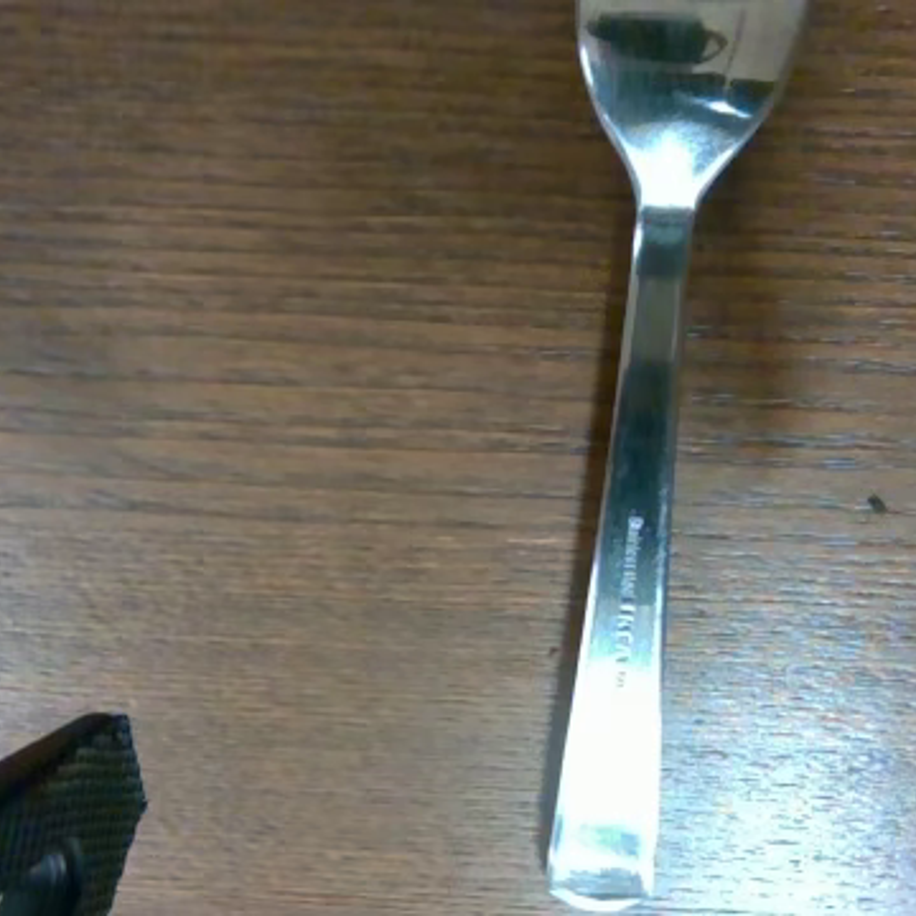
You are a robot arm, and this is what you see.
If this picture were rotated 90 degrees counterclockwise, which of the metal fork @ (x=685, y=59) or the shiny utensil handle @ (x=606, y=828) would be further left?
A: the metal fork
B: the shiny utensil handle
A: the metal fork
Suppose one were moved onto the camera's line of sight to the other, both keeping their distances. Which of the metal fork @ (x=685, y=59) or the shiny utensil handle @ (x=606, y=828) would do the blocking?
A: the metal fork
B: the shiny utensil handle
A: the metal fork
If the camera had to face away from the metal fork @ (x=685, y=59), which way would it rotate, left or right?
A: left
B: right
A: left
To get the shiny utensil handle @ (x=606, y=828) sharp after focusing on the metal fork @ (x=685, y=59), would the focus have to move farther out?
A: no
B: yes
B: yes
